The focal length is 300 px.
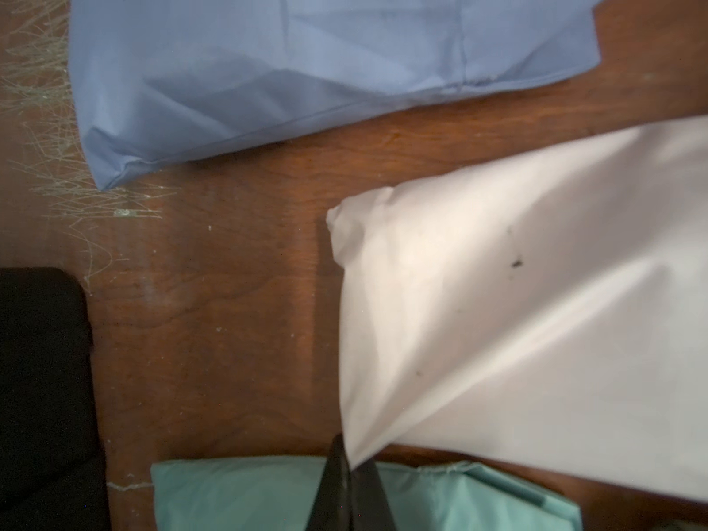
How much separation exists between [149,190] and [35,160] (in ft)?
0.308

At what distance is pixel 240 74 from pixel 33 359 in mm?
160

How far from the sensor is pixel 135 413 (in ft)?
0.526

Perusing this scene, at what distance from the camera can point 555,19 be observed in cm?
6.5

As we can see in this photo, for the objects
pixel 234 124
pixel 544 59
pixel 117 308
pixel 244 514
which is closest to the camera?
pixel 544 59

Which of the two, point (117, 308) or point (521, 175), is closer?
point (521, 175)

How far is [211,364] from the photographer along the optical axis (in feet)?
0.454

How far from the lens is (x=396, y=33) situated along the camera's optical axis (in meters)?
0.072

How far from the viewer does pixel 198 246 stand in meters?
0.135

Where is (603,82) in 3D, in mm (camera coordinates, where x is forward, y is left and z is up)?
(81, -67, 46)

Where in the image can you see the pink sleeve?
[577, 321]

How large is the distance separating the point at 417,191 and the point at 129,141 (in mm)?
99

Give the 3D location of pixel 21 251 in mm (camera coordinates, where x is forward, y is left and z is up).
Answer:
(183, 206, 8)

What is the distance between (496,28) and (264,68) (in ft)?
0.191

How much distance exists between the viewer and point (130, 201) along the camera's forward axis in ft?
0.488

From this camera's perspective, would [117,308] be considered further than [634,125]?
Yes

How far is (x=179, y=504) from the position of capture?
0.131m

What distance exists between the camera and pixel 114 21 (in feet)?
0.312
